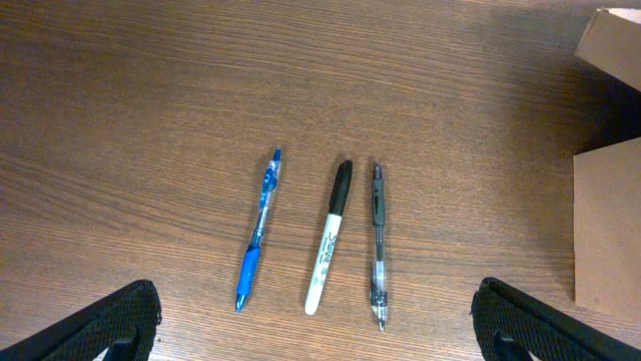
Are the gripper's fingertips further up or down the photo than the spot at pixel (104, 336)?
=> up
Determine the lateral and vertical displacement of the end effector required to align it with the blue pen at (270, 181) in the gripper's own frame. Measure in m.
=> 0.044 meters left; 0.054 meters down
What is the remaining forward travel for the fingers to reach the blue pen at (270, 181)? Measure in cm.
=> 18.7 centimeters
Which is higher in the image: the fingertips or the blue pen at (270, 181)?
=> the blue pen at (270, 181)
